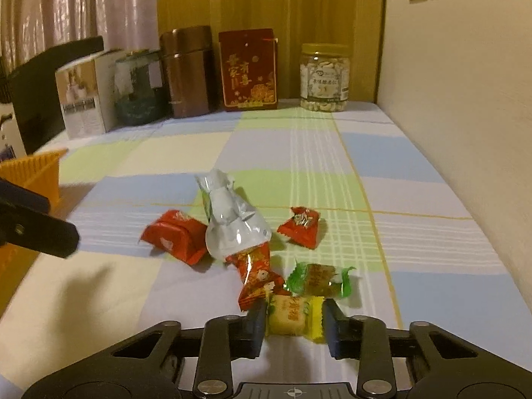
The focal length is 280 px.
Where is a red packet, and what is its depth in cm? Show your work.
Pixel: (177, 233)
Opposite edges: (169, 253), (189, 215)
Size in pixels = sqrt((189 - 169)^2 + (253 - 215)^2) = 43 px
True size: about 3.4 cm
Depth = focal length * true size / size in pixels = 280 * 3.4 / 43 = 22.1 cm
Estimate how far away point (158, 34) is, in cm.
46.6
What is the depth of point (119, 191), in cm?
30.1
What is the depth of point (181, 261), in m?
0.204
